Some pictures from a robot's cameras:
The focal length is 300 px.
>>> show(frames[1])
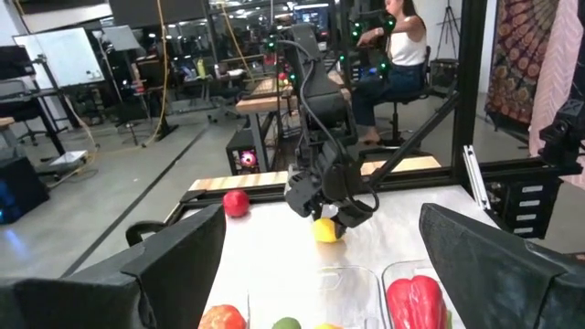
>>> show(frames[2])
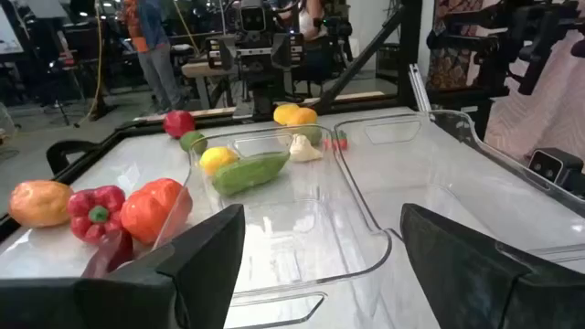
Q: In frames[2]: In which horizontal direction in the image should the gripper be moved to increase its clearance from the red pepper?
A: right
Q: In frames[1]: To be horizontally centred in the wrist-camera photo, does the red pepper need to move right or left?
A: left
